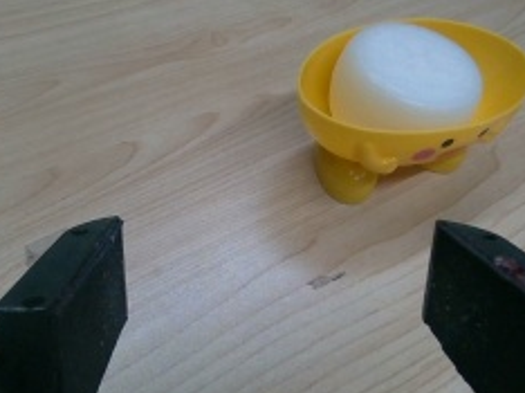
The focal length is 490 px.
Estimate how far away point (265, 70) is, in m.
0.301
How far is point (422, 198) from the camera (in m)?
0.256
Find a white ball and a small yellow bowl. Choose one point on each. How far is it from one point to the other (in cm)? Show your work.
White ball: pixel (404, 77), depth ≈ 20.8 cm
Small yellow bowl: pixel (360, 153), depth ≈ 21.3 cm
Offset across the image ≈ 3.7 cm
Depth offset = 21.3 − 20.8 = 0.5 cm
Total distance = √(offset across the image² + depth offset²) = √(3.7² + 0.5²) = 3.7 cm
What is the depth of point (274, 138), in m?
0.269
